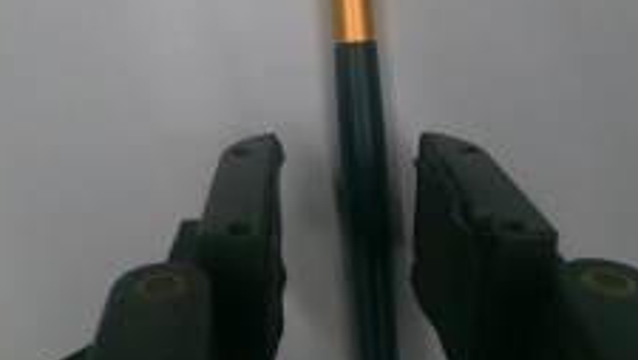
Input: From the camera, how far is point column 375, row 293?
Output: 11.4 cm
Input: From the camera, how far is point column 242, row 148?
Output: 9.1 cm
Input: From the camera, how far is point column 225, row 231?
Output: 7.0 cm
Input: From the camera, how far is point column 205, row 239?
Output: 6.9 cm
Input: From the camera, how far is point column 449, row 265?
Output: 8.0 cm
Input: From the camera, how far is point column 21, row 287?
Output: 12.0 cm
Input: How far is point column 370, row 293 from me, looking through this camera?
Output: 11.4 cm
